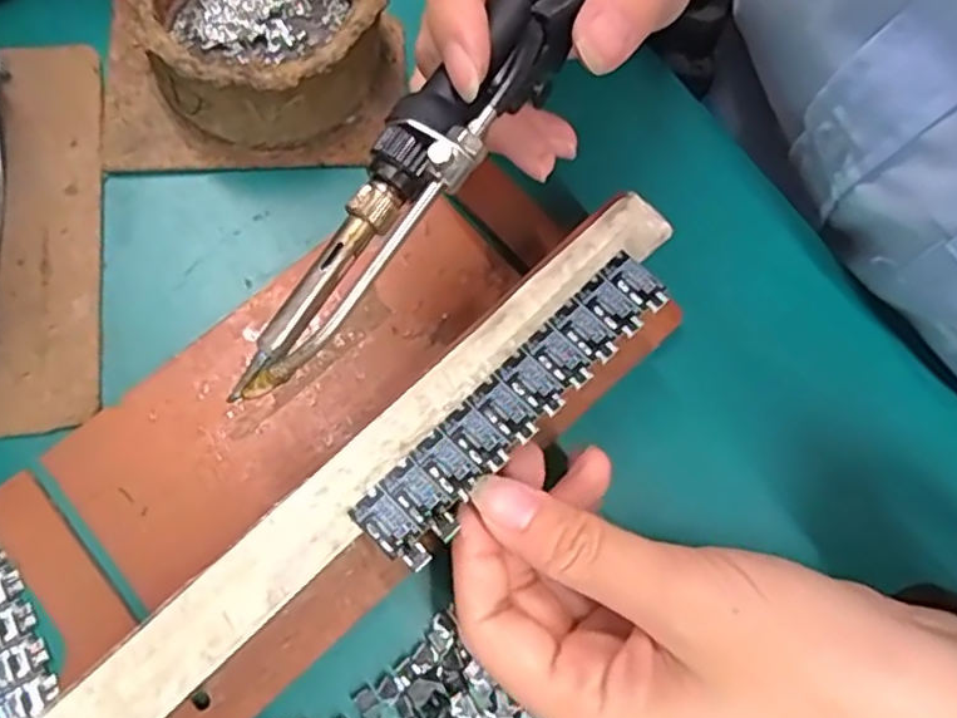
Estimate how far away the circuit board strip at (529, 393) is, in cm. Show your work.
Endpoints: (652, 272), (379, 548)
Real size ≈ 10.6 cm
Size in the image = √((652 − 379)² + (548 − 272)²) = 388 px
Focal length ≈ 770 px
Depth = focal length × real size ÷ size in the image = 770 × 10.6 ÷ 388 = 21.0 cm
